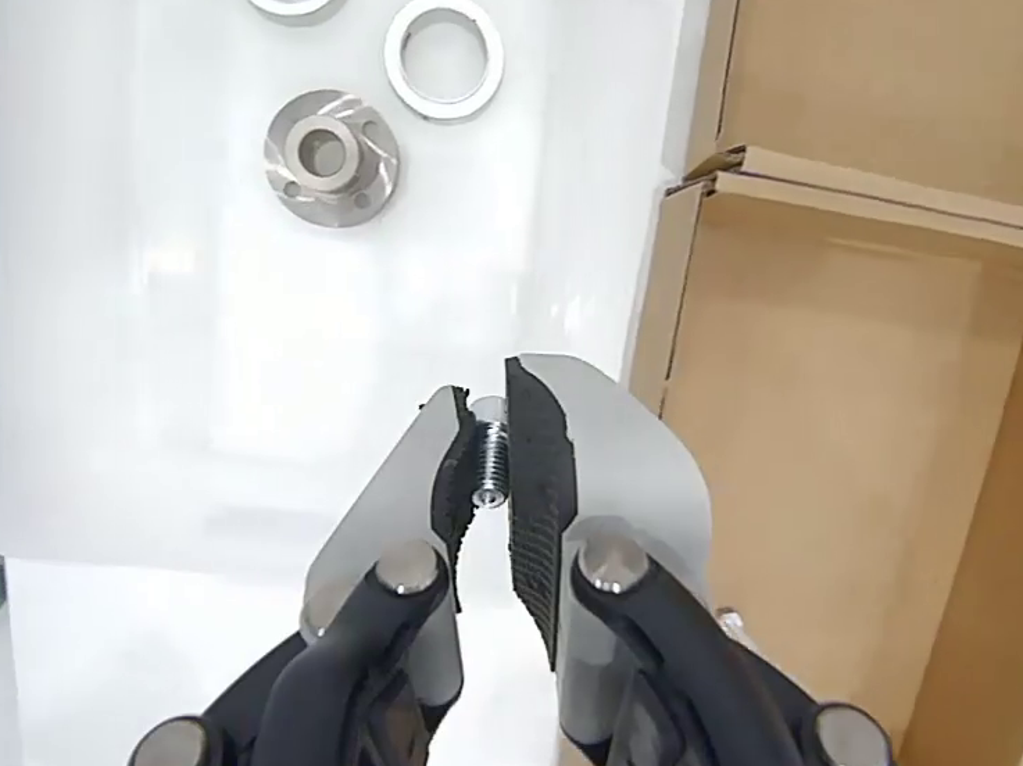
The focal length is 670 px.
**Question:** Give me the width of the hub, please. Measure in centimetres. Roughly is fine.
**Answer:** 6 centimetres

**Question:** What's the range from the camera to the hub in centimetres? Roughly is fine.
**Answer:** 28 centimetres

